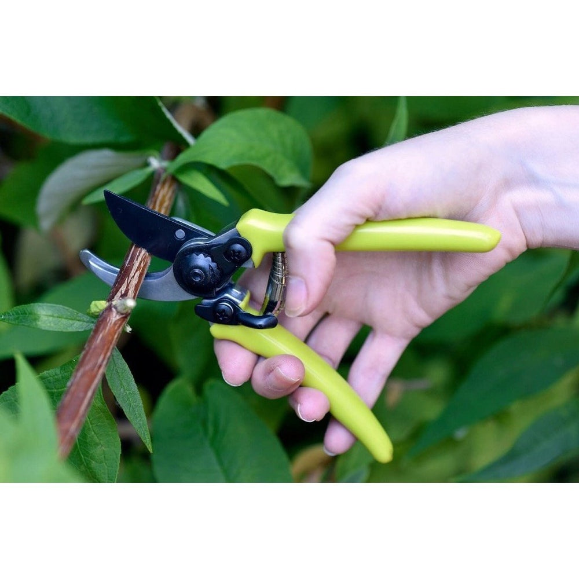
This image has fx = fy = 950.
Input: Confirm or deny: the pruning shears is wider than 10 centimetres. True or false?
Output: false
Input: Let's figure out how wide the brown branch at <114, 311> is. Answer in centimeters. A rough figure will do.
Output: roughly 1 centimetre
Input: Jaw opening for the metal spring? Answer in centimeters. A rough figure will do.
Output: roughly 1 centimetre
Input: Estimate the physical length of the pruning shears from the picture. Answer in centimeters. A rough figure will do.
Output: roughly 21 centimetres
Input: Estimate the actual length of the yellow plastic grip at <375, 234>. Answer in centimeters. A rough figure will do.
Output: roughly 13 centimetres
